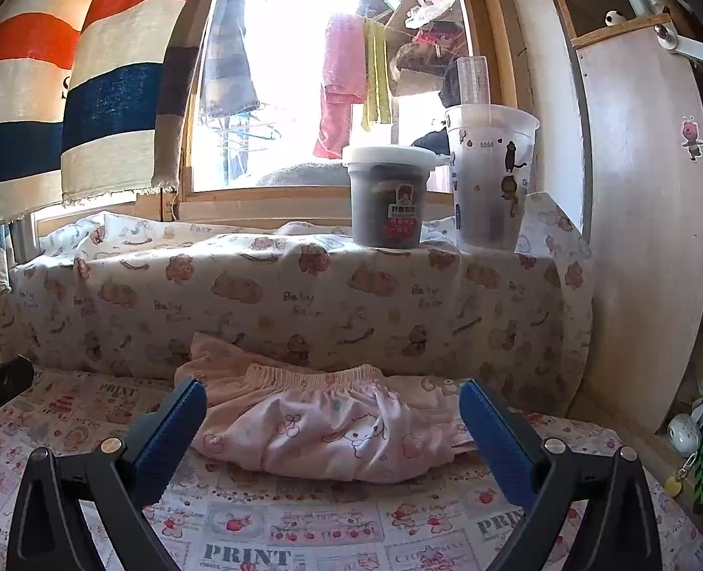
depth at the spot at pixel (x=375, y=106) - 34.2 inches
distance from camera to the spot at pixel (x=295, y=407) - 8.4 inches
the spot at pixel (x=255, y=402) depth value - 8.9 inches
